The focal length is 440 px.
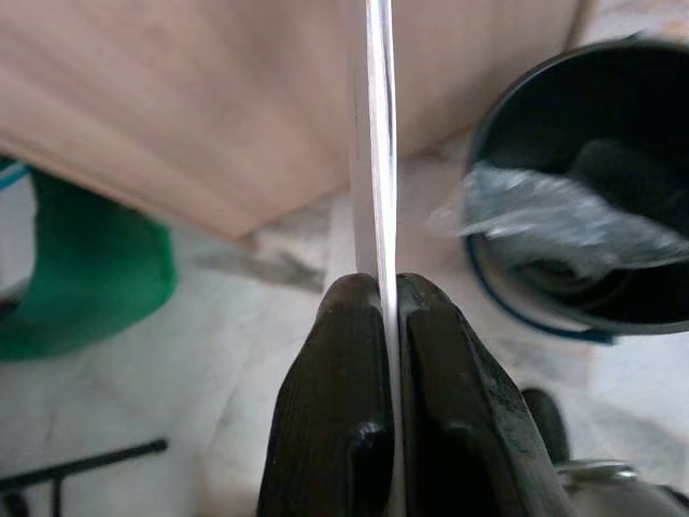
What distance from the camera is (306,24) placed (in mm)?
398

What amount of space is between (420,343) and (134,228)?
2.968 ft

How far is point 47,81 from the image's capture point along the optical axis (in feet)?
1.165

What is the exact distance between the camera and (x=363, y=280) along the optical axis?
0.083 metres

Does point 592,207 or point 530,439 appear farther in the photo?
point 592,207

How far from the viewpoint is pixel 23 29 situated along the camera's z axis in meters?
0.310

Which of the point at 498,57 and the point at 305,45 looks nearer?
the point at 305,45

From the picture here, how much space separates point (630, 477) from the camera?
12.23 inches

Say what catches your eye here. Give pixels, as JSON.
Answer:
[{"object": "thin white card", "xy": [375, 163]}]

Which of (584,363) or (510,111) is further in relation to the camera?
(584,363)

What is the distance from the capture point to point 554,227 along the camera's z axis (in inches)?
17.09

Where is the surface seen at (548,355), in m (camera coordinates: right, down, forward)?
(0.301, 0.148, 0.650)

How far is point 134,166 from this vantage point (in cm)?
49.3

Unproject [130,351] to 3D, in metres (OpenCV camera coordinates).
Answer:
(-0.432, 0.191, 0.879)

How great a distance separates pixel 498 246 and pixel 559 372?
0.309 m

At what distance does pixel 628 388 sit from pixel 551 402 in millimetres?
116

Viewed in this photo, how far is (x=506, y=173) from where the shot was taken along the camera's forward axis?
0.461 m

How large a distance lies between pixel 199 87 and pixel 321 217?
408 millimetres
